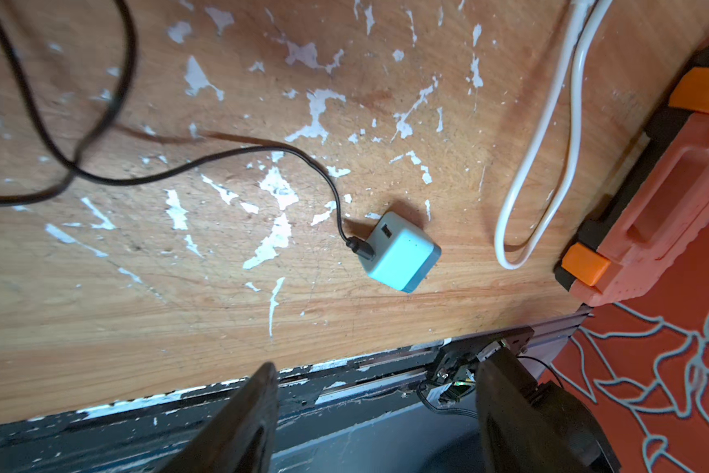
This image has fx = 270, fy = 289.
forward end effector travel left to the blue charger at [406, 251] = 3.5in
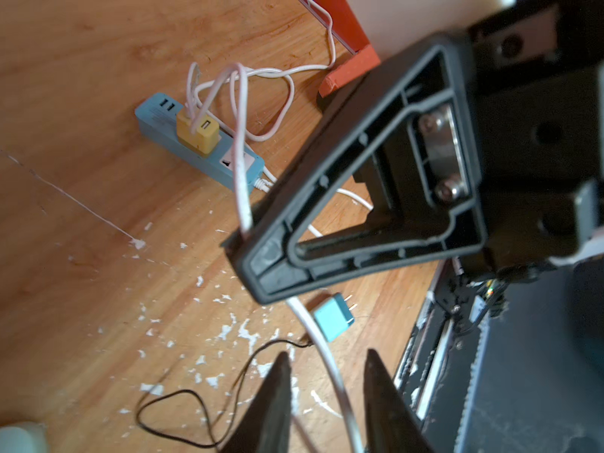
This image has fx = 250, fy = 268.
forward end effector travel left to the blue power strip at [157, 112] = 10.9in
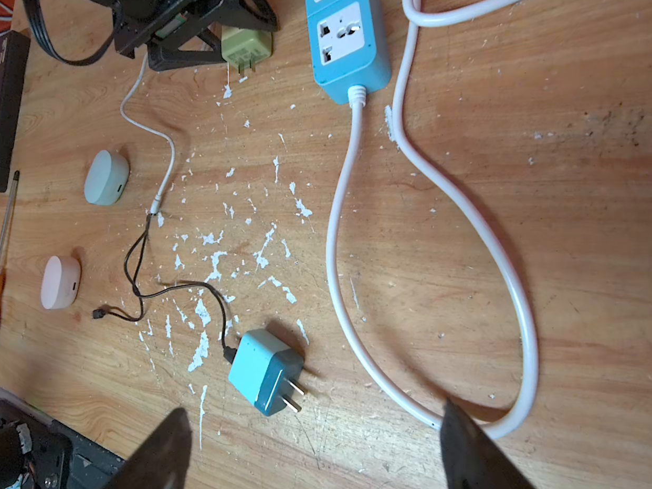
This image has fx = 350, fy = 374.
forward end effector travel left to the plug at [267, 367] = 4.7in
